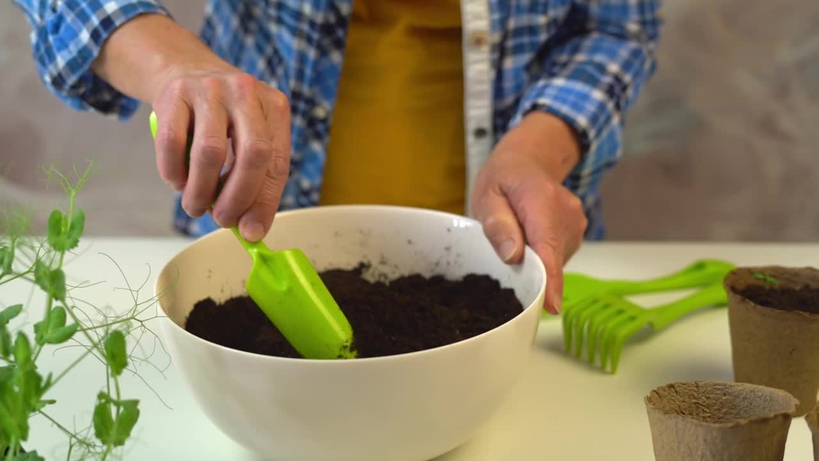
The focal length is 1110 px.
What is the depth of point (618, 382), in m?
0.74
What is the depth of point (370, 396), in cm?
57.9
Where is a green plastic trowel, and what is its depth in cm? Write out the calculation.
Location: (295, 298)
Endpoints: (150, 119), (344, 358)
Apparent span = sqrt((344 - 150)**2 + (358 - 119)**2) = 308 px
Real span ~ 18.1 cm
Distance from the camera = focal length * real span / apparent span = 1110 * 18.1 / 308 = 65.2 cm
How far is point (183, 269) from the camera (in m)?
0.70
